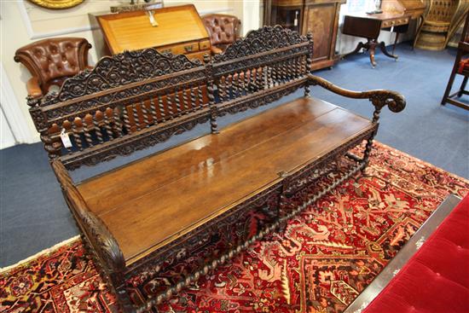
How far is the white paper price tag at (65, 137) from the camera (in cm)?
165.5
